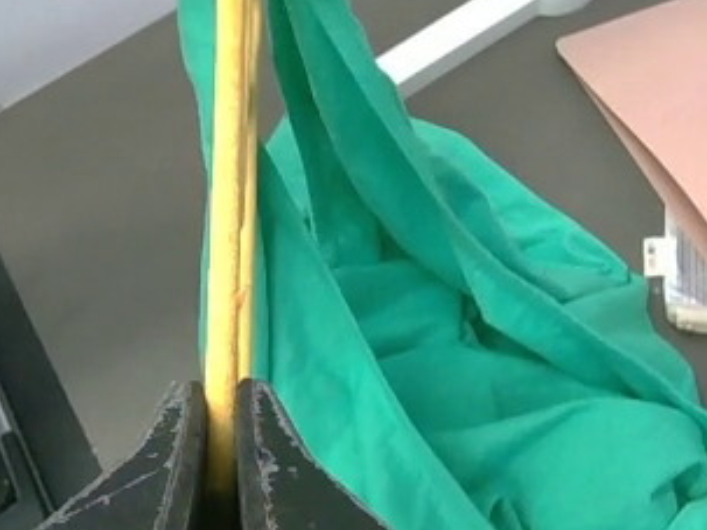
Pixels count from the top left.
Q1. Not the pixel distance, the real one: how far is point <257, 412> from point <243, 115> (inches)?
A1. about 2.5in

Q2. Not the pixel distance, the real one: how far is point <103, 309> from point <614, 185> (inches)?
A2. about 12.8in

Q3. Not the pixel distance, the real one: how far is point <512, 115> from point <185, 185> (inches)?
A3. about 8.8in

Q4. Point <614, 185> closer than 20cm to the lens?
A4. no

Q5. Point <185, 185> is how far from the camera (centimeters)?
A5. about 62.9cm

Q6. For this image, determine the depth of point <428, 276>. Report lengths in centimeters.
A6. about 45.9cm

